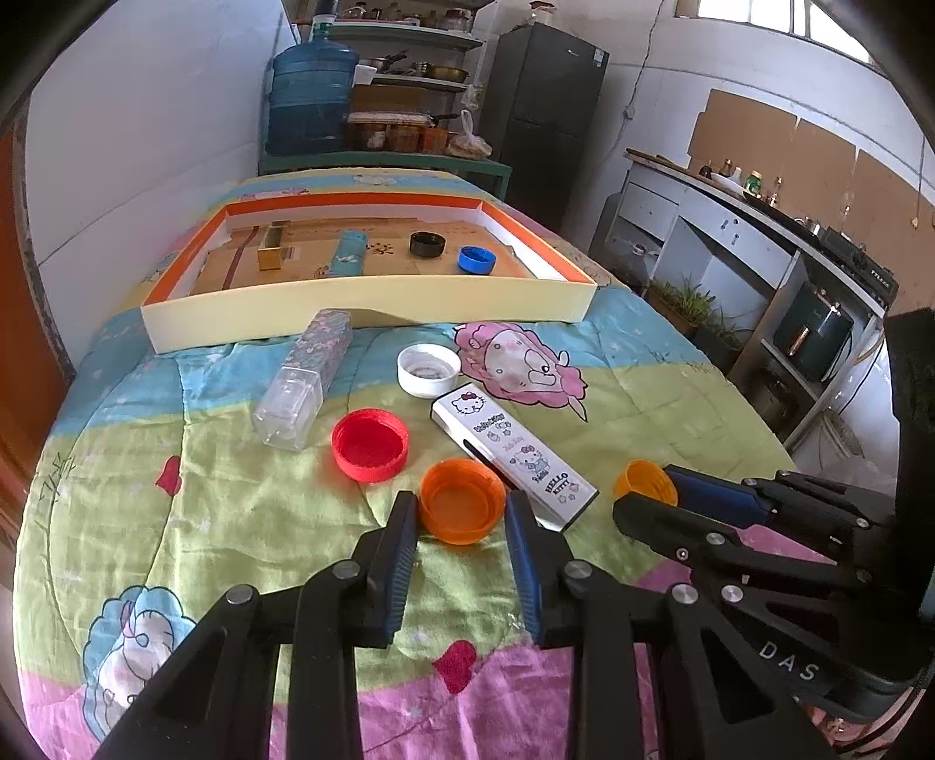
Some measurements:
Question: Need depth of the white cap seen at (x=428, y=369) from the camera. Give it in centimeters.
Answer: 17.6

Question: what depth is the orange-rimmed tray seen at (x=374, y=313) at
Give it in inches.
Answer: 7.8

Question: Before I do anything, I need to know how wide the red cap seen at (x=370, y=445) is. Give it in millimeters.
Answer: 31

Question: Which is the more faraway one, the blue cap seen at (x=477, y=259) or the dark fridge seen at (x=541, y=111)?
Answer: dark fridge

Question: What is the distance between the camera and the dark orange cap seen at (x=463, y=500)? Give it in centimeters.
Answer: 12.8

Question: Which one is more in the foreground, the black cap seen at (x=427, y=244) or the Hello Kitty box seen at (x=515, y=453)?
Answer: Hello Kitty box

